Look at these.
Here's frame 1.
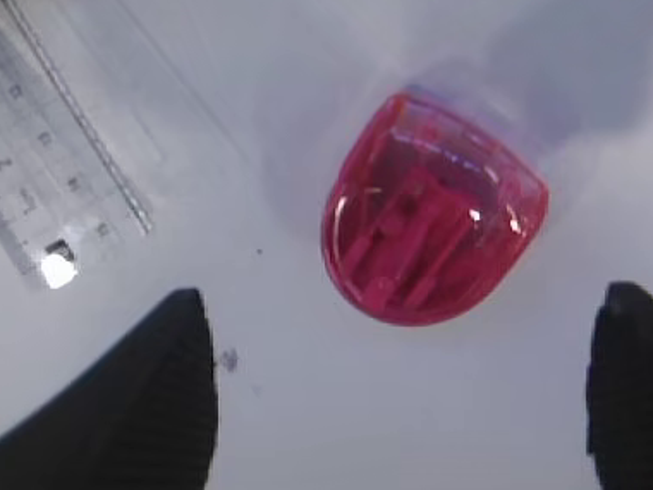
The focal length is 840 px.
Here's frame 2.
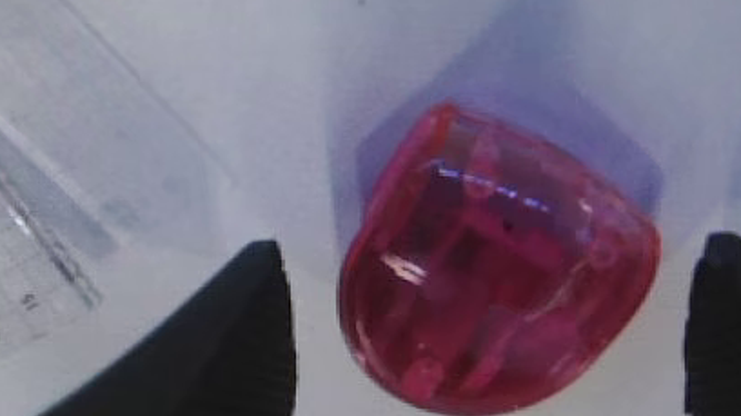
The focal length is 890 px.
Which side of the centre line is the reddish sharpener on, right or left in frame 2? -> Right.
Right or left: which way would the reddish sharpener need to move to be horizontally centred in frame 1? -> Left.
